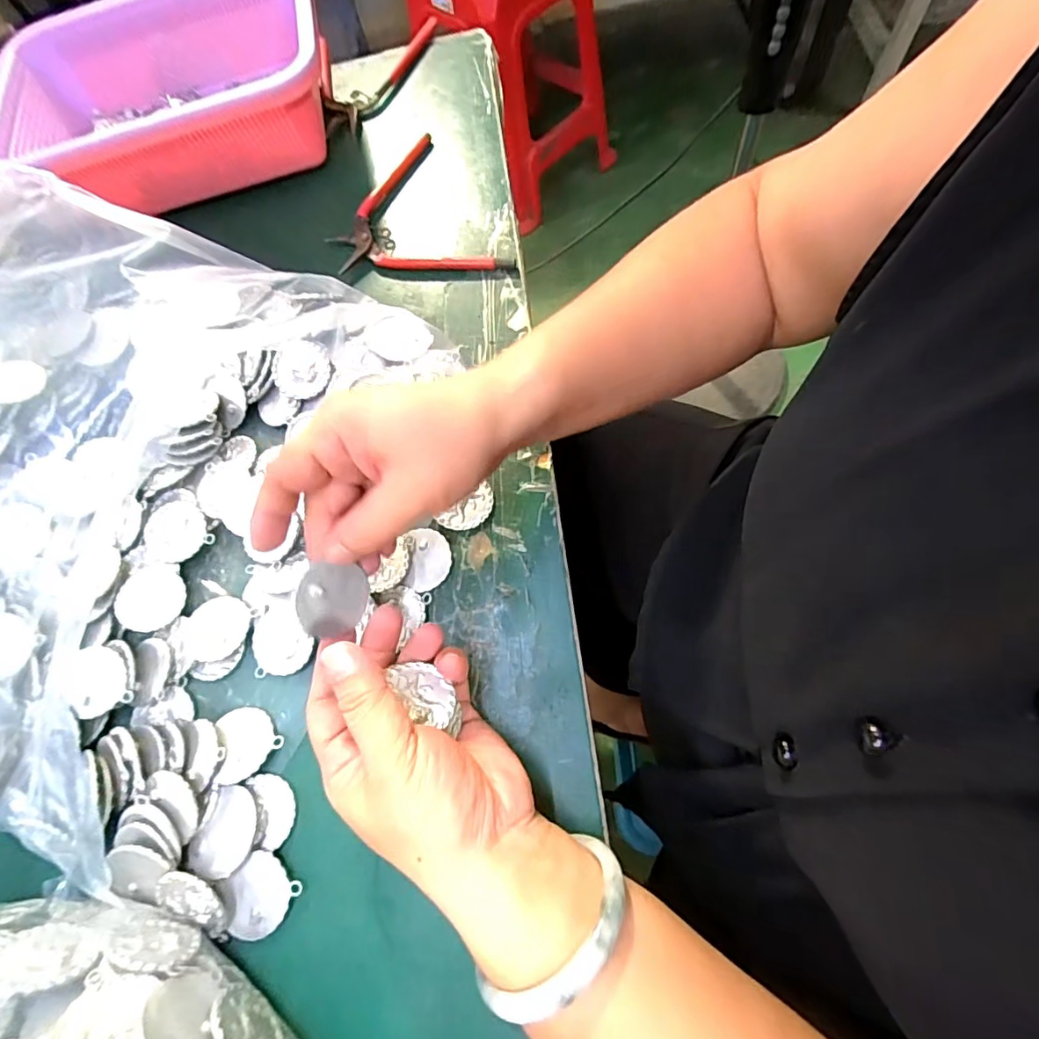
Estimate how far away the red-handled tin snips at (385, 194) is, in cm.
40.4
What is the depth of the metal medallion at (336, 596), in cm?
24.8
